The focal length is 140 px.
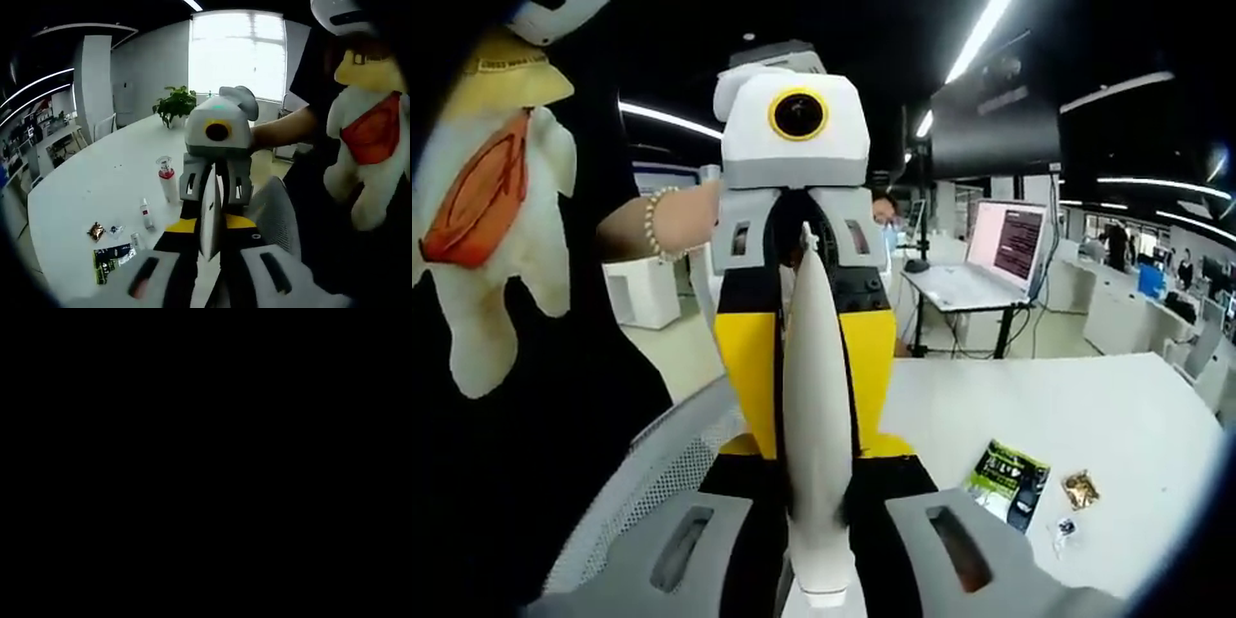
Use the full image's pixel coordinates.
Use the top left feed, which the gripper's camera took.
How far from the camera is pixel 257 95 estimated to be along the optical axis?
2.135 meters

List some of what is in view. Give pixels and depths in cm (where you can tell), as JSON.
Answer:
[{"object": "red-capped spray bottle", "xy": [168, 186], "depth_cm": 36.9}, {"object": "potted plant", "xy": [174, 102], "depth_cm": 94.1}, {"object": "white cream tube", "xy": [210, 215]}, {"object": "small vial", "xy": [146, 213], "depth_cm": 34.4}, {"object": "gold wrapper", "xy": [96, 231]}, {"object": "white table", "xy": [83, 192]}]

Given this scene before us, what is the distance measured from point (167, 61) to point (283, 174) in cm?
295.7

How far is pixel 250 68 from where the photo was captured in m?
1.938

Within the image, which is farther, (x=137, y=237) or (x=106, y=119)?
(x=106, y=119)

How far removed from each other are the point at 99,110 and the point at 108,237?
9.389 feet

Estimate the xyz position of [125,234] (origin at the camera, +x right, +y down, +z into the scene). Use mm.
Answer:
(-243, 239, 294)

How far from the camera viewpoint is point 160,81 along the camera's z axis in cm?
241.3

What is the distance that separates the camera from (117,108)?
9.797ft

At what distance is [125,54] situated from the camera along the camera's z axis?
2.255m

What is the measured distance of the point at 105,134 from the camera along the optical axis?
111.4cm

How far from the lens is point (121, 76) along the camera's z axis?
2.528 m

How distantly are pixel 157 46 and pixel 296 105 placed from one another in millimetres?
2983

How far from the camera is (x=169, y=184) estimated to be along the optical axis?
36.8cm

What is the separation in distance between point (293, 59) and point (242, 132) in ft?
8.296

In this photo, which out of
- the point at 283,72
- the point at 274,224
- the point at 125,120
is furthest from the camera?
the point at 125,120

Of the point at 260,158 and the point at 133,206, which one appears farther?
the point at 260,158

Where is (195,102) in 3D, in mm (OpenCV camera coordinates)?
(-97, -410, 1036)
